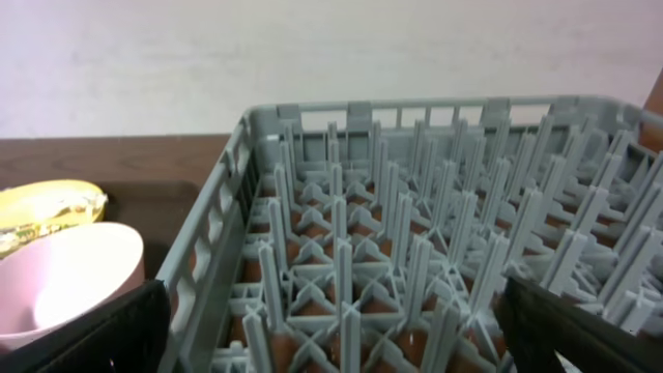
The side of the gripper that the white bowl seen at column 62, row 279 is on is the left.
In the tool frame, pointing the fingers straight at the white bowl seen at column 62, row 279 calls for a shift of 24.7 centimetres left and 13.6 centimetres down.
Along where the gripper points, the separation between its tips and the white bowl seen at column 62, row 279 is 17.0 centimetres.
